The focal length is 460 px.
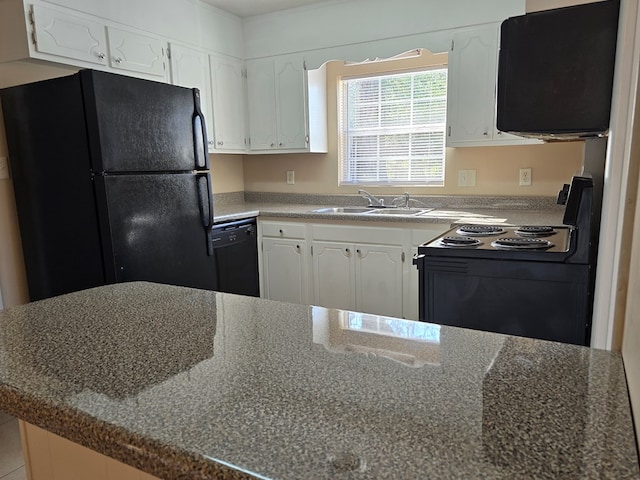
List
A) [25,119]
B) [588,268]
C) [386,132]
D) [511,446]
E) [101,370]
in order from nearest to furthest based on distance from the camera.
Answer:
[511,446] → [101,370] → [588,268] → [25,119] → [386,132]

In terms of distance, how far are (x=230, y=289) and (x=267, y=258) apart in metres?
0.40

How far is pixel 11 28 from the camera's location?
7.88 ft

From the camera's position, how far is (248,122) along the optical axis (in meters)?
3.87

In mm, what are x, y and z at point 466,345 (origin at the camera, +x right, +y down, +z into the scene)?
(240, 173, 760)

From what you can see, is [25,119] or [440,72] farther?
[440,72]

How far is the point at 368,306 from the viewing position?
3191 millimetres

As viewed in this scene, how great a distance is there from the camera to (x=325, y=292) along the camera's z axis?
11.0 ft

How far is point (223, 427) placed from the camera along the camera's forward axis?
1.75 feet

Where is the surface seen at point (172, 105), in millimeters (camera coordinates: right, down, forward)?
(-825, -752, 2592)

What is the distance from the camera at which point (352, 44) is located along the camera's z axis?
11.0 feet

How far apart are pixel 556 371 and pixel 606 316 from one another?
49cm

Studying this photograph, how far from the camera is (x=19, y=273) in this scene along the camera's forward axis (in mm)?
2715

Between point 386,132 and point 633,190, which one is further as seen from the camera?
point 386,132

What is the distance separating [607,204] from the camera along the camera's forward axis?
3.77 ft

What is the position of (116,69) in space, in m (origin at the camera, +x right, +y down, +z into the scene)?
(-1.23, -1.03, 2.81)

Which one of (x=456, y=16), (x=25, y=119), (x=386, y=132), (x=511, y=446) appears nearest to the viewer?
(x=511, y=446)

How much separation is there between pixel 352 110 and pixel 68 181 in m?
2.26

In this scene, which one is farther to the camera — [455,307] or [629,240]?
[455,307]

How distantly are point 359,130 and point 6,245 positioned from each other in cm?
259

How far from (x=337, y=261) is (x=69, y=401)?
8.84ft

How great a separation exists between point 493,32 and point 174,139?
6.75 feet

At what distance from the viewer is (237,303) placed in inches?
40.9
